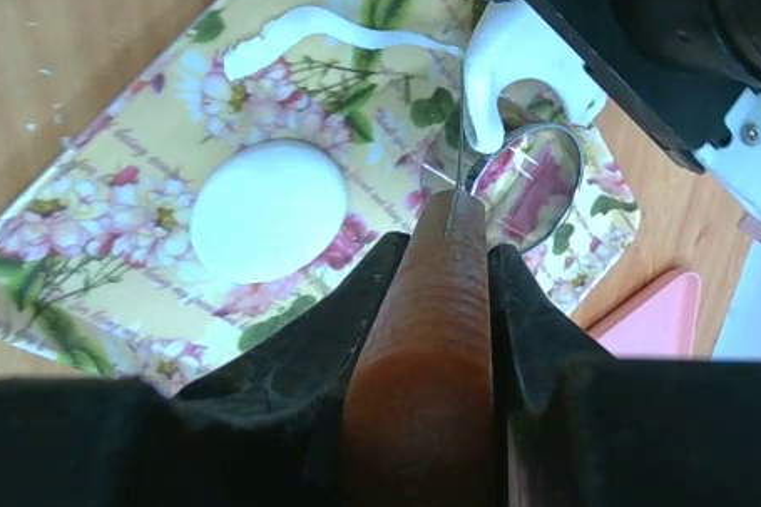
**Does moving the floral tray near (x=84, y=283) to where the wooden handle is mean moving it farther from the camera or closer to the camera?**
closer

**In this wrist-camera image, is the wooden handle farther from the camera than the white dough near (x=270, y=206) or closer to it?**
closer

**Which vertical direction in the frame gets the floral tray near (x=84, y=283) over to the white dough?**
up

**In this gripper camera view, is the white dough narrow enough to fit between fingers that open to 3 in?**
yes

